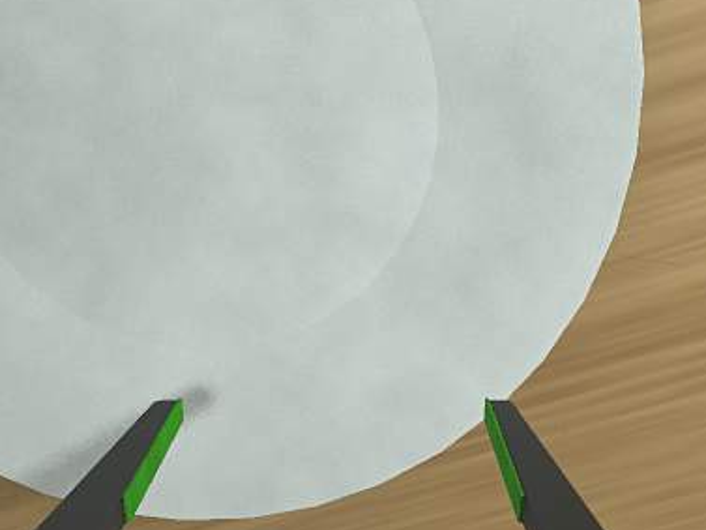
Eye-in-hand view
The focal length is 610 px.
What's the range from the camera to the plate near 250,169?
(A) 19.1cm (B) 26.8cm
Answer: A
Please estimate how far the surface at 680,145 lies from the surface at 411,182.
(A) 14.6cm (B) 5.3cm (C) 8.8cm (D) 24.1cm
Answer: C
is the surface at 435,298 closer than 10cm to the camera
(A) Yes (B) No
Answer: B
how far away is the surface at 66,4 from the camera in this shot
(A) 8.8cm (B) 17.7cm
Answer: B
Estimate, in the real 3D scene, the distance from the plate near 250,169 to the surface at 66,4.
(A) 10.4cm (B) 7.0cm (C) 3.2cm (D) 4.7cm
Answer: B
